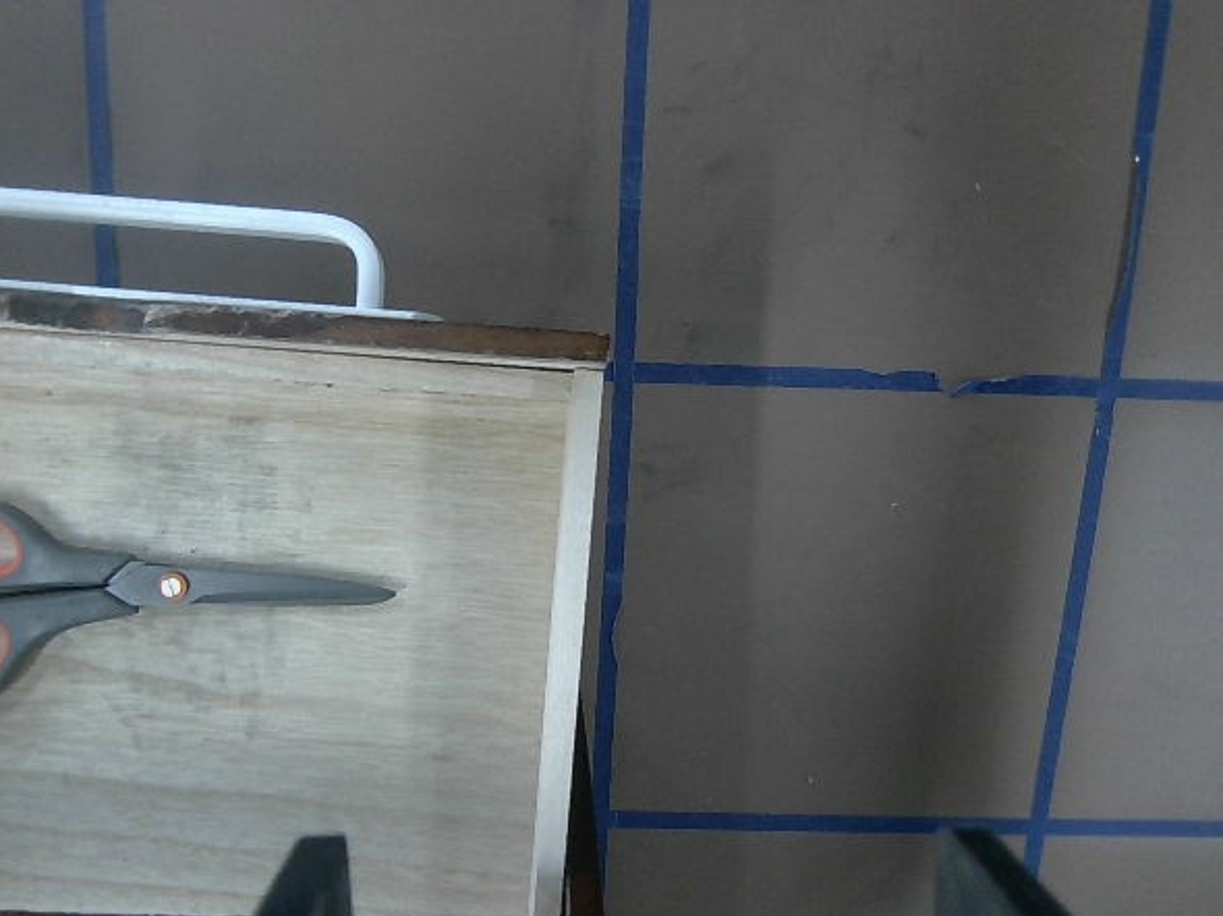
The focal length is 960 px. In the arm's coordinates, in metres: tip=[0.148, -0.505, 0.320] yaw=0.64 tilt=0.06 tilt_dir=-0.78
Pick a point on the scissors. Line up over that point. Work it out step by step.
Scissors: pixel (13, 585)
Going straight down, the gripper lands at: (596, 599)
Error right in the image ~ -0.208 m
Error up in the image ~ 0.002 m
Image right, in the arm's axes = (cos(yaw), sin(yaw)) = (cos(0.64), sin(0.64)) = (0.802, 0.597)
Image up, in the arm's axes = (-sin(yaw), cos(yaw)) = (-0.597, 0.802)
Move = error right * image right + error up * image up = -0.208 * (0.802, 0.597) + 0.002 * (-0.597, 0.802) = (-0.168, -0.123) m
New position = tip + move = (0.148, -0.505) + (-0.168, -0.123) = (-0.020, -0.628) m
Length of the move = sqrt((-0.168)**2 + (-0.123)**2) = 0.208 m
Lined up already (within 0.02 m)? 0.208 >= 0.02, so no
